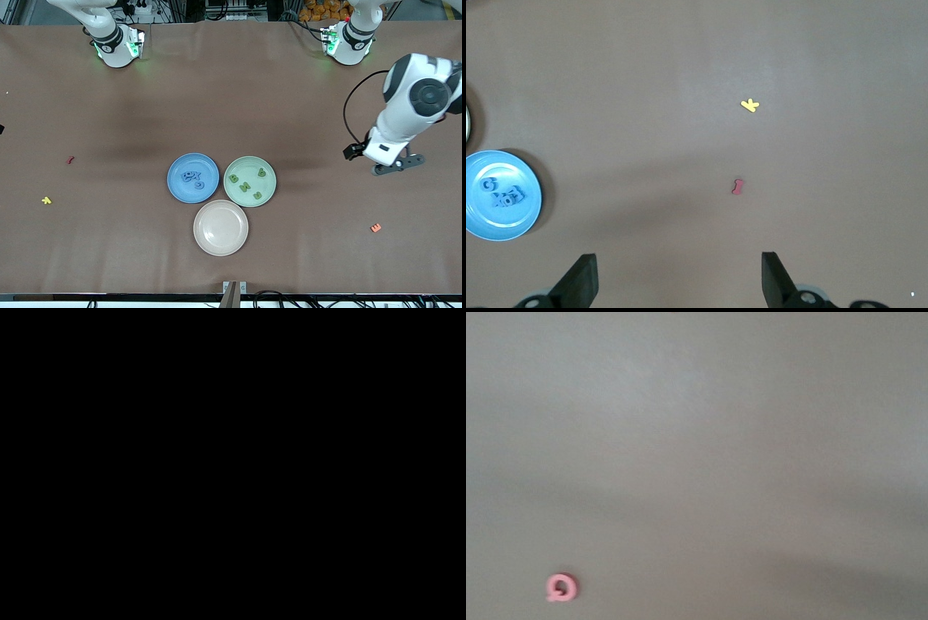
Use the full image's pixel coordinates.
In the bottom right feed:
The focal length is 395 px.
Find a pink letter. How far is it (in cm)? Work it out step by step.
Location: (560, 588)
Opposite edges: (546, 587), (578, 587)
Apparent size = 578 - 546 = 32 px
Actual size ≈ 3.7 cm
Distance from the camera = focal length · actual size / apparent size = 395 · 3.7 / 32 = 45.7 cm
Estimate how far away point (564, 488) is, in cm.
42.7
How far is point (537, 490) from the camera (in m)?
0.43
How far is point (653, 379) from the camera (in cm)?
39.9
